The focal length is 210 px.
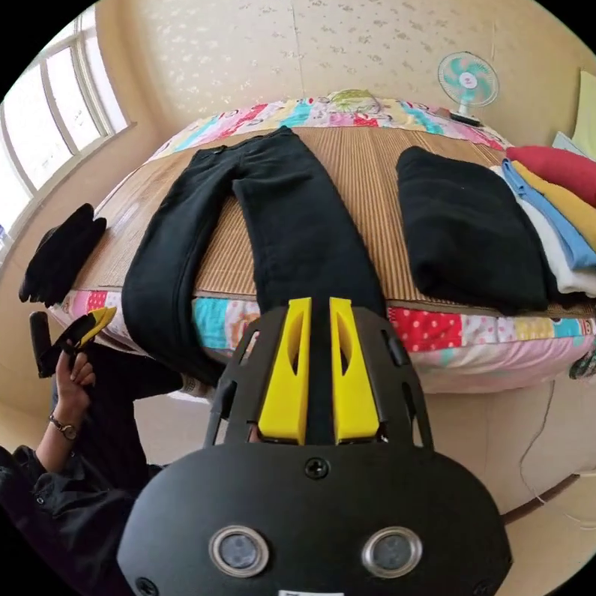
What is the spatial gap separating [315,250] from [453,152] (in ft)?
2.44

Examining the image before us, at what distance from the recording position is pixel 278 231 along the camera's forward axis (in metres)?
0.37

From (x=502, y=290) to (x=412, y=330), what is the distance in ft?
0.52

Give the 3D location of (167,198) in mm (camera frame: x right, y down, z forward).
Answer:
(-382, -289, 514)

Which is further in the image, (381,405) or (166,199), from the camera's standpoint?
(166,199)

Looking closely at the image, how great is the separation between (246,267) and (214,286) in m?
0.06

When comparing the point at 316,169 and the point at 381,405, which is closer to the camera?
the point at 381,405

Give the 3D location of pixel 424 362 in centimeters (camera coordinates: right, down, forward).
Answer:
(18.2, 9.2, 26.0)

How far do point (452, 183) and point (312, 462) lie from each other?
49.8cm

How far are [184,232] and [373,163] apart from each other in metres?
0.52

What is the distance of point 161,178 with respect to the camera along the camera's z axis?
73.5cm

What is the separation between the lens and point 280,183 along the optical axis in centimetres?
45.8

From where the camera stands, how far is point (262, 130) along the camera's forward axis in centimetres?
81.1

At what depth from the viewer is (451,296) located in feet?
0.83

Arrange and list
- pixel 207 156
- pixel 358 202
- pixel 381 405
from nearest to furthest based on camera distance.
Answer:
pixel 381 405
pixel 358 202
pixel 207 156

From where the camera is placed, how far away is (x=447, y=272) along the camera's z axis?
0.761ft

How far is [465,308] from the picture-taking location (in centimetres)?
25.5

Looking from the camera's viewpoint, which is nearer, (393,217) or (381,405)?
(381,405)

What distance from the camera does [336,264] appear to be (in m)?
0.31

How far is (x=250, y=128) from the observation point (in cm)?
87.3

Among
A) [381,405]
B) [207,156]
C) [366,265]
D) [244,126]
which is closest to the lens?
[381,405]

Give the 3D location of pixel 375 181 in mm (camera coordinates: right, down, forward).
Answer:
(183, -287, 452)

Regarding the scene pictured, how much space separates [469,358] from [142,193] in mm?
1167
